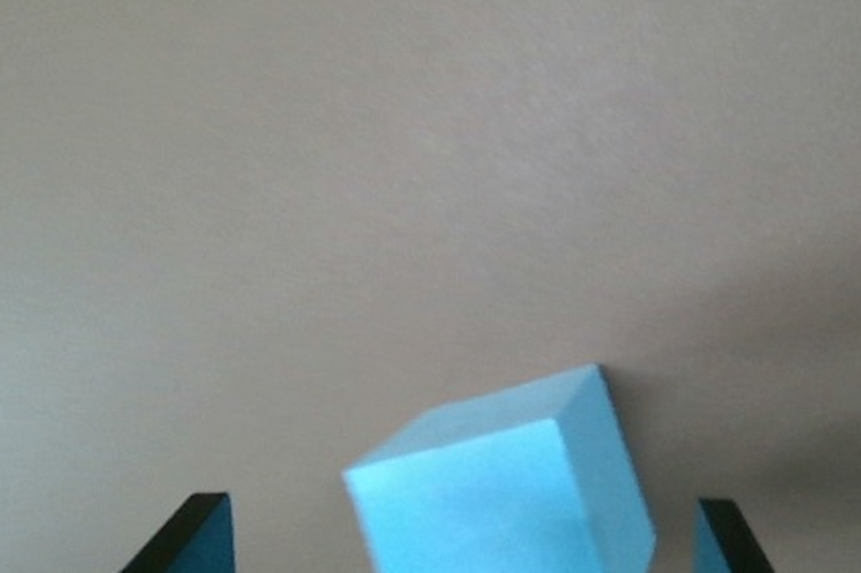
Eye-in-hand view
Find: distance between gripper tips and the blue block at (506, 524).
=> Roughly 35 millimetres
